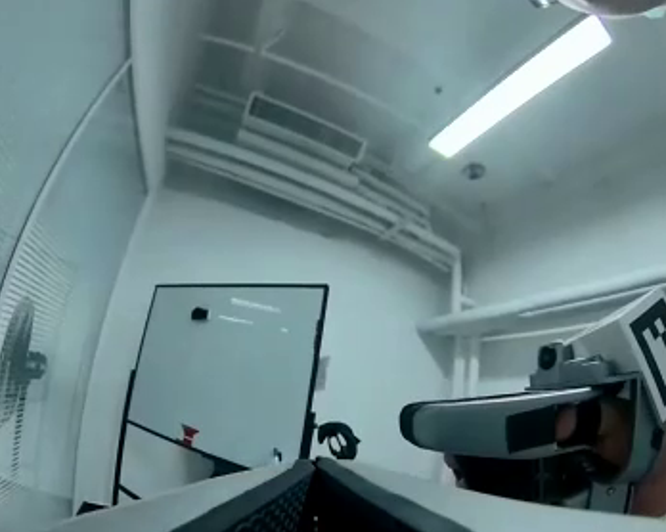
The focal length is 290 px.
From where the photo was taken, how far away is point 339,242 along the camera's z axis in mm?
2767

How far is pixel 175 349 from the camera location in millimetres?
1413

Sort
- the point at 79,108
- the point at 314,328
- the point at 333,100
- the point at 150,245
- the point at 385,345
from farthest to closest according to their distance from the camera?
the point at 385,345, the point at 333,100, the point at 150,245, the point at 314,328, the point at 79,108

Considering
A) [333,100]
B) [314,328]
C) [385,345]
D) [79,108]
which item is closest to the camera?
[79,108]

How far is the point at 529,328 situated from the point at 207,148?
9.582 feet

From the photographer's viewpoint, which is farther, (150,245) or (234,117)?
(234,117)

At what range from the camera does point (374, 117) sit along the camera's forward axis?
2.261 metres

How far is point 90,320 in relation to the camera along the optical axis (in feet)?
4.131

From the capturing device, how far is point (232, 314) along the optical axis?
4.596 feet

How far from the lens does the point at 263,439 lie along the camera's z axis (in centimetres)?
109.0

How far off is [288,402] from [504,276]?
2.426 metres

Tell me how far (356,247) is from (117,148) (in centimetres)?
213.3

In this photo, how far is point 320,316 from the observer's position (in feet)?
4.166

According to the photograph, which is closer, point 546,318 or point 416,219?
point 546,318

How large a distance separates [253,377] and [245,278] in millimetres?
1120

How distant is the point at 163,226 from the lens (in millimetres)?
2032

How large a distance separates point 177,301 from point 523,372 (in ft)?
9.219

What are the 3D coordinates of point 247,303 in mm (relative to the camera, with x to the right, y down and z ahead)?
(-427, 182, 1402)

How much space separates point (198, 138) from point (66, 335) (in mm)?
1530

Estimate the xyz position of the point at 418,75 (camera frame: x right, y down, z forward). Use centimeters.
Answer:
(62.3, -138.7, 194.8)

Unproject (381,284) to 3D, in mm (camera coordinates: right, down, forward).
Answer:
(481, 173, 2839)

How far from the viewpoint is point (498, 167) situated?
8.110ft

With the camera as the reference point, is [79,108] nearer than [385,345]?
Yes
